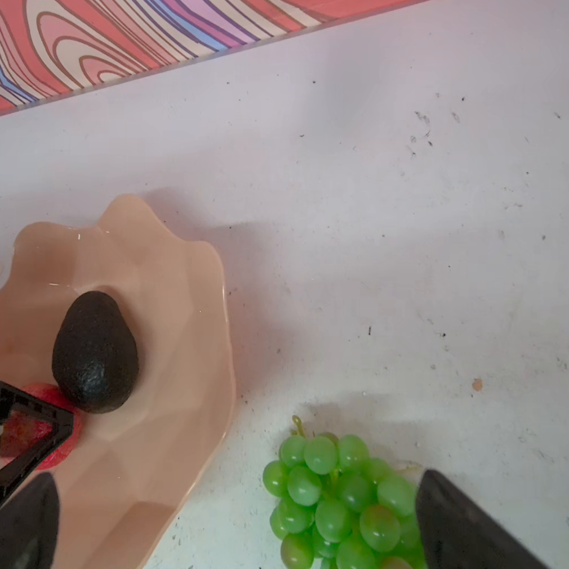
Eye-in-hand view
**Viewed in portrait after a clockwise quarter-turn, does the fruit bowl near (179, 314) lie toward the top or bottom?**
Top

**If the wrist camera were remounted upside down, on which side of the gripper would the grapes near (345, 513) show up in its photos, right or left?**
Left

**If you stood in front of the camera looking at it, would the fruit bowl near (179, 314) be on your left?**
No

